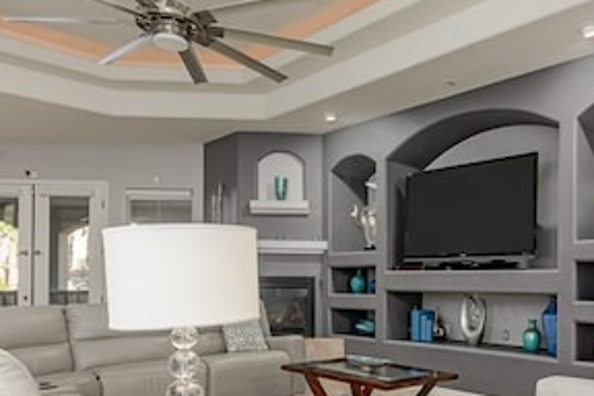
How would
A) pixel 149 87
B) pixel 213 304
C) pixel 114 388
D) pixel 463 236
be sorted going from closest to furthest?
1. pixel 213 304
2. pixel 114 388
3. pixel 463 236
4. pixel 149 87

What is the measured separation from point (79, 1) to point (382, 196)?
2987 mm

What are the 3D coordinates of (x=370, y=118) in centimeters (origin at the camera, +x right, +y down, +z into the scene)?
(81, -81, 645)

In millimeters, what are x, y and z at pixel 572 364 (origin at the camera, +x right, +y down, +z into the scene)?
(2110, 1261, 4169)

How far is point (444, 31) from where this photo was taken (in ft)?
14.9

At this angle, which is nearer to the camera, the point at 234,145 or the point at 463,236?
the point at 463,236

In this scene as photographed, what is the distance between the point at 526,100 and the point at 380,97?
1.39m

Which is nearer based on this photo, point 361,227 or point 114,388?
point 114,388

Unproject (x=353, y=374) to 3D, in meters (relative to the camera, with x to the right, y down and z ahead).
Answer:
(0.37, 1.14, 3.76)

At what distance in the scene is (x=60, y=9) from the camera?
5250 mm

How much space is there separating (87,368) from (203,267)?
3.46 metres

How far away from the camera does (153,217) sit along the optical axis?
8.51m

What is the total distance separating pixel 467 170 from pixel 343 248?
2005 millimetres

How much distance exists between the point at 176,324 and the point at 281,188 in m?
5.64

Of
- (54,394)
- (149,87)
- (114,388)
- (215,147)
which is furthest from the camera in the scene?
(215,147)

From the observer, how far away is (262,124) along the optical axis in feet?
22.7

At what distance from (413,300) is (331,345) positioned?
1046mm

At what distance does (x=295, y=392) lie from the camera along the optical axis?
512 centimetres

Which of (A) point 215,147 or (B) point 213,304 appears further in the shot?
(A) point 215,147

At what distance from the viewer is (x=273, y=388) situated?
4.90 metres

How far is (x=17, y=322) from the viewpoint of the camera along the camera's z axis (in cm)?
475

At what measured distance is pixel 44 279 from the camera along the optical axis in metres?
8.32

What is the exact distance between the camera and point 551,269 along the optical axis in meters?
4.85
